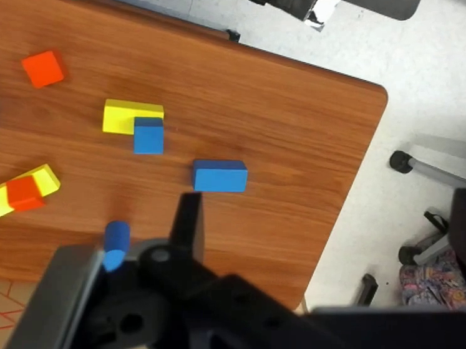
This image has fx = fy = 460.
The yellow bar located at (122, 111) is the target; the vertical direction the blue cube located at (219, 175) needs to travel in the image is up.
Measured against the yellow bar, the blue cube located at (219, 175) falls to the right in the image.
